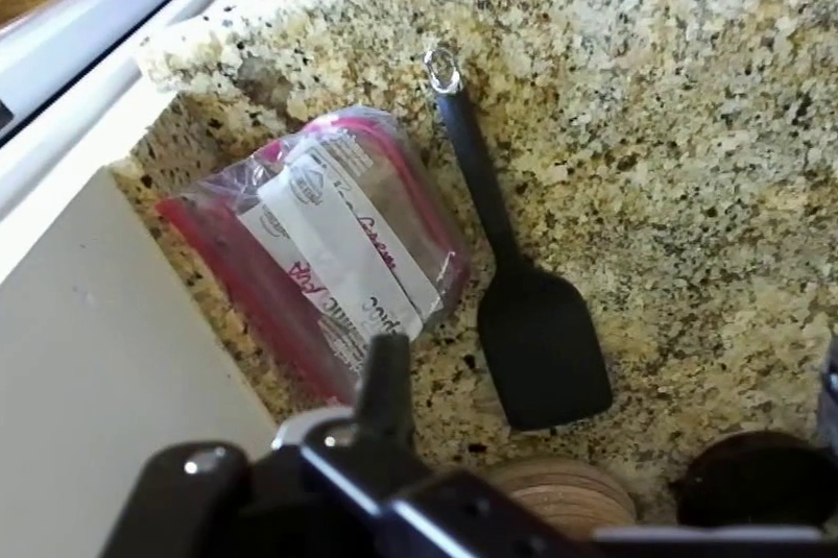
### teleop here, will the plastic bag fit between the pads at 7 centimetres open? Return a boolean.
false

### Give the depth of the spatula relative to the camera. In centimetres, please.
63.3

